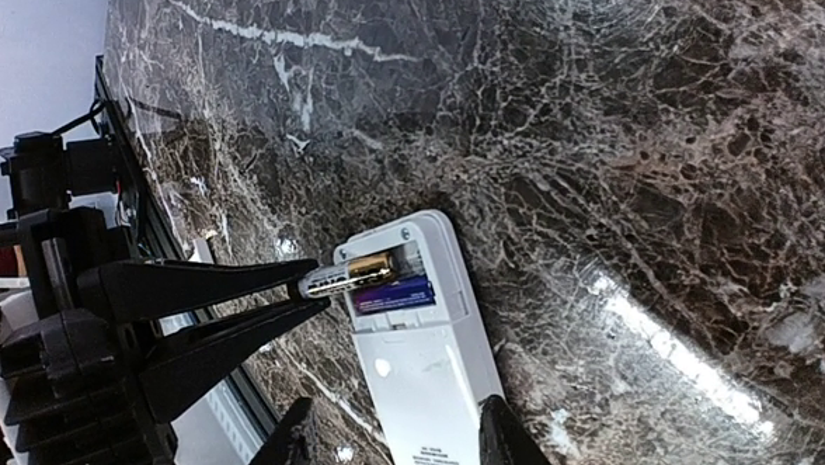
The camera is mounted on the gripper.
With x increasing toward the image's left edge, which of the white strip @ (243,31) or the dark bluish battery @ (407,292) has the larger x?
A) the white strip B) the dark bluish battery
A
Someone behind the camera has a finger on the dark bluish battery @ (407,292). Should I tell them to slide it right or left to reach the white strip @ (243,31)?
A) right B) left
B
